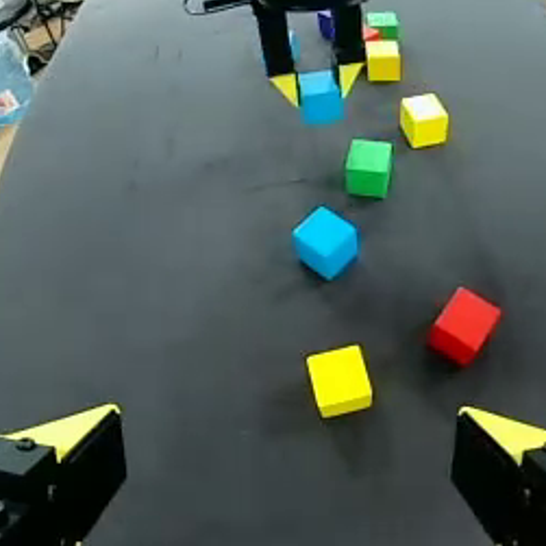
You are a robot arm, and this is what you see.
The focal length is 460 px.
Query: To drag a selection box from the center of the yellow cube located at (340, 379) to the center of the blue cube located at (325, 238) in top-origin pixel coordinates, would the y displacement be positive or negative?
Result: negative
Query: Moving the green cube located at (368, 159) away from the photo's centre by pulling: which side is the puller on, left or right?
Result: right
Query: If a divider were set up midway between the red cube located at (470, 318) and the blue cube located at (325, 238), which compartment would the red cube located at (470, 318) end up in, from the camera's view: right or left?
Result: right
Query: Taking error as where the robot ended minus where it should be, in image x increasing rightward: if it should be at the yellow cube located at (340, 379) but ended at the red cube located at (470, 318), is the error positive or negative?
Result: positive
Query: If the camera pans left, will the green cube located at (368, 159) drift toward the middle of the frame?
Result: no
